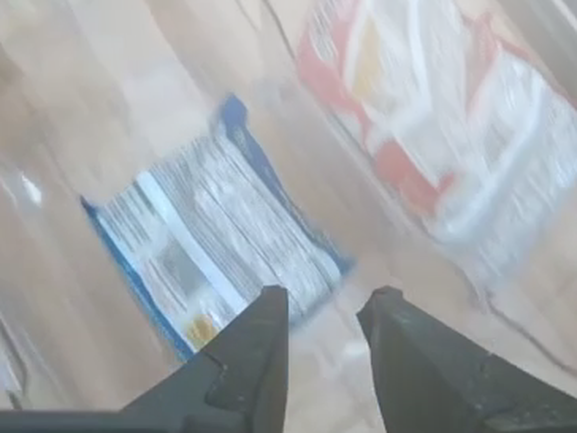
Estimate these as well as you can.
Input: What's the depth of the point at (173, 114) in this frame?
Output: 32.2 cm.
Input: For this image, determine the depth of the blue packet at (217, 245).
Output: 26.7 cm.
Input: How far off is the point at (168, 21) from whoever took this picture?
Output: 33.6 cm.
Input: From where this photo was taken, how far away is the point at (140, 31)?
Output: 33.2 cm.
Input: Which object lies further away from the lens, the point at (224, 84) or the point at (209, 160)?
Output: The point at (224, 84).
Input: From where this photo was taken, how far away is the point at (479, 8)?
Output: 36.7 cm.
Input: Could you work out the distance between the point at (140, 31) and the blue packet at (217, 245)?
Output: 16.3 cm.
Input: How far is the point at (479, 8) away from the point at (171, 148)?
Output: 24.1 cm.
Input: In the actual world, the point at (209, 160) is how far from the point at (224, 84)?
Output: 7.6 cm.
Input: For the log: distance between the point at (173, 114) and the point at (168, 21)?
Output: 6.7 cm.
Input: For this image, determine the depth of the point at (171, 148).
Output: 31.7 cm.
